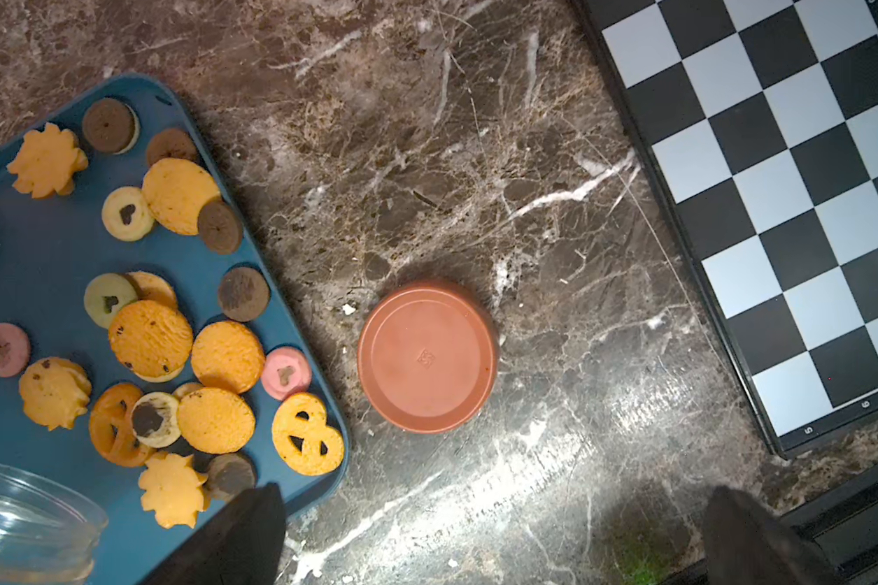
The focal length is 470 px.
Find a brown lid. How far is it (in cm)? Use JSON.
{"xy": [429, 337], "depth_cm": 26.9}
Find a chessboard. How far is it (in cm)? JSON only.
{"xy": [830, 221], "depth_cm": 24.4}
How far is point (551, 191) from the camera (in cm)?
28.2
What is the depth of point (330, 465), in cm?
28.1
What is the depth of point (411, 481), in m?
0.288
